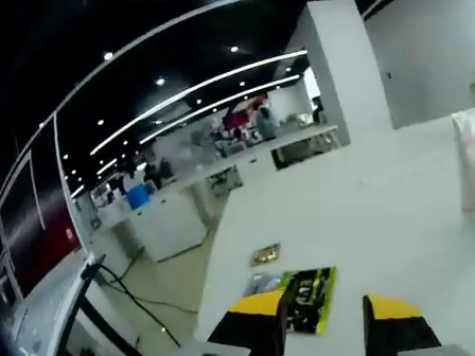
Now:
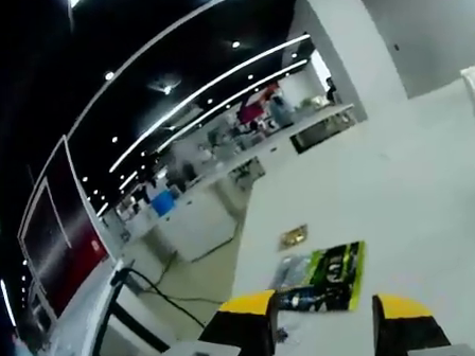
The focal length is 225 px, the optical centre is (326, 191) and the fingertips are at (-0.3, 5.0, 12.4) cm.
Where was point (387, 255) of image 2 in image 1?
[360, 280]
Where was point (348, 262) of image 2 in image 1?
[318, 286]
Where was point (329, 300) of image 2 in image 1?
[297, 322]
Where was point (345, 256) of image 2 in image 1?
[315, 281]
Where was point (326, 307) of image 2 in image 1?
[293, 329]
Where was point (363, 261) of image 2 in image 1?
[333, 287]
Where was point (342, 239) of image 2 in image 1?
[314, 264]
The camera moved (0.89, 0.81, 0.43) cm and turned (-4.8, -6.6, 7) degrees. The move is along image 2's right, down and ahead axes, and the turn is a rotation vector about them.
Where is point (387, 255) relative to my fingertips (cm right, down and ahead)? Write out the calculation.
In image 1: (360, 280)
Lens distortion: small
Without the rotation = (360, 280) rotated by (4.8, 6.6, -7) degrees = (395, 255)
Parallax in x = 395 - 387 = 8 px, too small to triangulate
Depth ≈ 29.3 cm
Right of the camera ≈ 8.4 cm
Down from the camera ≈ 8.9 cm
Offset = (right, down, depth) - fingertips = (8.4, 8.9, 29.3) - (-0.3, 5.0, 12.4) = (8.7, 3.9, 16.9) cm
Would the fingertips close on that exact spot? no
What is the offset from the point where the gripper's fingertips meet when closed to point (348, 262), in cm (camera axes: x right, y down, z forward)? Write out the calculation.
In image 1: (318, 286)
Lens distortion: small
Without the rotation = (318, 286) rotated by (4.8, 6.6, -7) degrees = (354, 264)
Parallax in x = 354 - 348 = 6 px, too small to triangulate
Depth ≈ 31.6 cm
Right of the camera ≈ 3.2 cm
Down from the camera ≈ 10.3 cm
Offset = (right, down, depth) - fingertips = (3.2, 10.3, 31.6) - (-0.3, 5.0, 12.4) = (3.5, 5.3, 19.2) cm
Would the fingertips close on that exact spot? no
